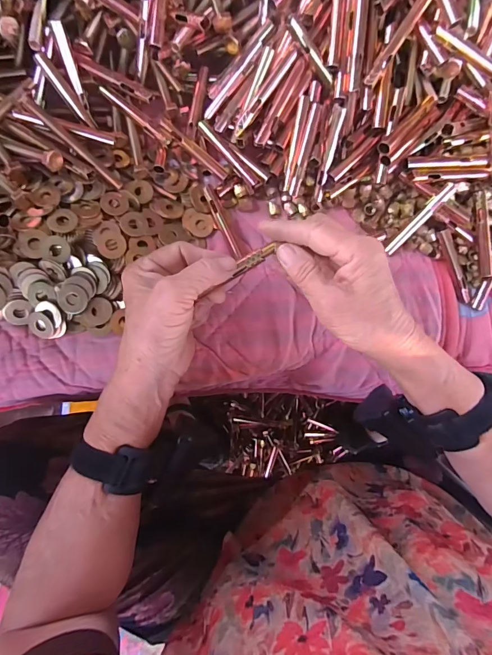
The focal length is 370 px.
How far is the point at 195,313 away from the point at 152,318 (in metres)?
0.05

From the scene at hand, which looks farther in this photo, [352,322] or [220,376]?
[220,376]

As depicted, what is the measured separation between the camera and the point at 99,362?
1.081 ft

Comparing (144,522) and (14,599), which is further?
(144,522)

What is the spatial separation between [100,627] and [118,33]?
19.75 inches

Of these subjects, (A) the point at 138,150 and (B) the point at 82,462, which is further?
(A) the point at 138,150

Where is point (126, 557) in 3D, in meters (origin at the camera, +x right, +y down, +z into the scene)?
(-0.094, 0.180, 0.288)

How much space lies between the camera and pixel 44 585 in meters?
0.25

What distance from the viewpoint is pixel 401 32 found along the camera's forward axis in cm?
32.2

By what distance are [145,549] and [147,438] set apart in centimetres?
12.9

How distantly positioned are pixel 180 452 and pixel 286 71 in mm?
352

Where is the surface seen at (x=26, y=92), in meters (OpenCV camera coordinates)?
(-0.185, -0.199, 0.312)

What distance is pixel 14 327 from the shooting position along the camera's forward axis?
322mm

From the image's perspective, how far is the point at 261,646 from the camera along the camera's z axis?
23.7cm

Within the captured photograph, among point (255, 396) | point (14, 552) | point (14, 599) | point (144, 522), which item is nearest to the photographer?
point (14, 599)

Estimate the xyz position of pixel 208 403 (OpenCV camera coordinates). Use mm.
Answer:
(-75, 150, 729)

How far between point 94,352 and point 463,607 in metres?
0.33

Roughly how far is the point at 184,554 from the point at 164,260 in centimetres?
28.7

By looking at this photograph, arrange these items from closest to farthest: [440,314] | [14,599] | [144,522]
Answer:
[14,599], [144,522], [440,314]

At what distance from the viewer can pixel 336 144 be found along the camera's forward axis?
355 millimetres

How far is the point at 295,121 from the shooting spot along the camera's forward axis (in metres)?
0.35

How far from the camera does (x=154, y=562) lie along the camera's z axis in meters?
0.34

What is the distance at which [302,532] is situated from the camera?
342mm
